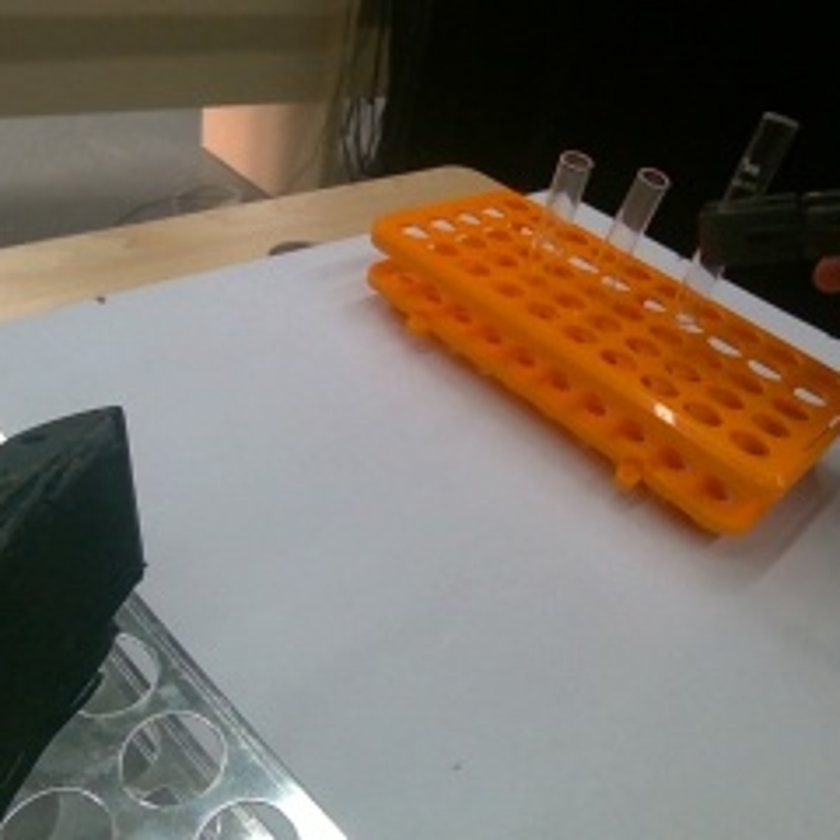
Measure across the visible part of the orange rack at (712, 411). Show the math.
Real size: about 24.0 cm
Edges: (376, 225), (803, 472)
Size in the image = sqrt((803 - 376)^2 + (472 - 225)^2) = 493 px
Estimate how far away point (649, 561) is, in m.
0.319
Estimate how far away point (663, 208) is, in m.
1.238
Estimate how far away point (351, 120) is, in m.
1.782
